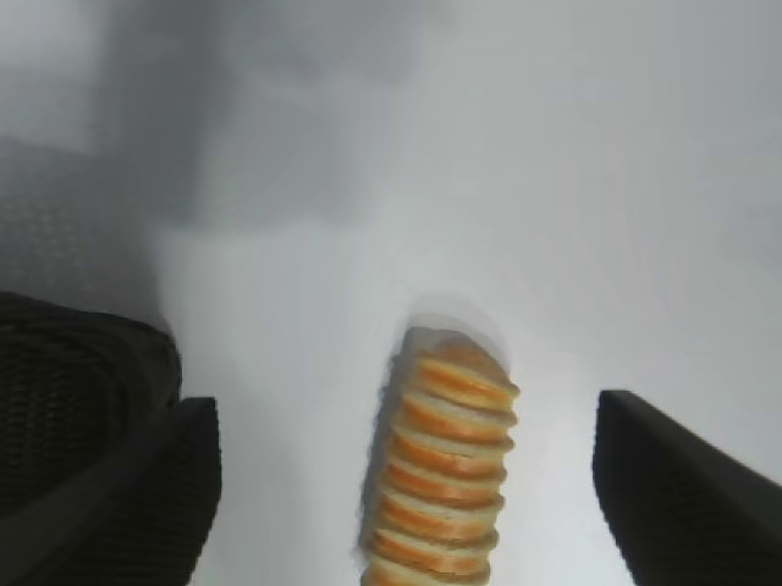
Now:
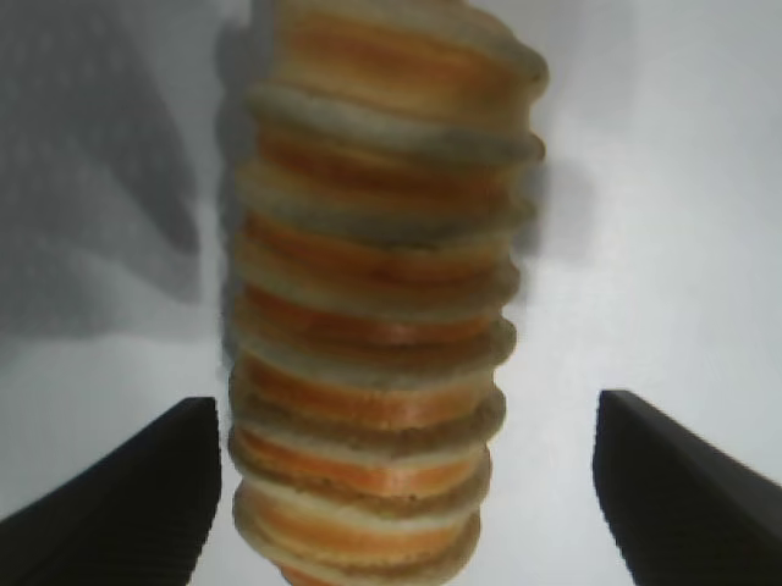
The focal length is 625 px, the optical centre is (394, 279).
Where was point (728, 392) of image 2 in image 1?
[512, 500]
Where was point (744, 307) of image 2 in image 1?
[514, 459]
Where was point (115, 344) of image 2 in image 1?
[242, 466]
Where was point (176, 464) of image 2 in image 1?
on the gripper
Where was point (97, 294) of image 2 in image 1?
[239, 442]
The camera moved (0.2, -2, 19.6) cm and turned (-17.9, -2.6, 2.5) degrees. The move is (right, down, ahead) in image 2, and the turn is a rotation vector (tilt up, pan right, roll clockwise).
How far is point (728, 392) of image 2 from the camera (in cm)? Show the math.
Match in image 1: (512, 500)
Lens distortion: small
With the camera's turn undone = (512, 500) rotated by (17.9, 2.6, -2.5) degrees = (539, 292)
Disparity in x = 539 - 728 = -189 px
Pixels from centre = 539 - 394 = 145 px
Depth = (focal length * move right - pixels from centre * move ahead) / disparity = (625 * 0.2 - 145 * 19.6) / (-189) = (125 - 2842) / (-189) = -2717 / (-189) = 14.4 cm
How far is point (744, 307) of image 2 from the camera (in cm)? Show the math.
Match in image 1: (514, 459)
Lens distortion: small
With the camera's turn undone = (514, 459) rotated by (17.9, 2.6, -2.5) degrees = (542, 254)
Disparity in x = 542 - 744 = -202 px
Pixels from centre = 542 - 394 = 148 px
Depth = (focal length * move right - pixels from centre * move ahead) / disparity = (625 * 0.2 - 148 * 19.6) / (-202) = (125 - 2900.8) / (-202) = -2775.8 / (-202) = 13.7 cm
